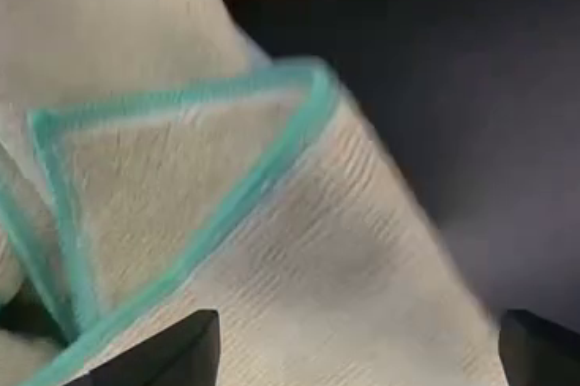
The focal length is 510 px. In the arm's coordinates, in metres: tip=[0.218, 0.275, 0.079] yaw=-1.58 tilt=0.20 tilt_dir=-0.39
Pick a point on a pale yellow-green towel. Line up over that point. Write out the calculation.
Pale yellow-green towel: pixel (169, 189)
Where the gripper would land: (346, 296)
Offset right in the picture ≈ -0.045 m
Offset up in the picture ≈ 0.029 m
Picture right, in the arm's axes = (cos(yaw), sin(yaw)) = (cos(-1.58), sin(-1.58)) = (-0.009, -1.000)
Picture up, in the arm's axes = (-sin(yaw), cos(yaw)) = (1.000, -0.009)
Move = offset right × picture right + offset up × picture up = -0.045 × (-0.009, -1.000) + 0.029 × (1.000, -0.009) = (0.029, 0.045) m
Target = tip + move = (0.218, 0.275) + (0.029, 0.045) = (0.247, 0.320) m
Length of the move = √(0.029² + 0.045²) = 0.054 m
Lined up before the move (within 0.02 m)? 0.054 ≥ 0.02, so no
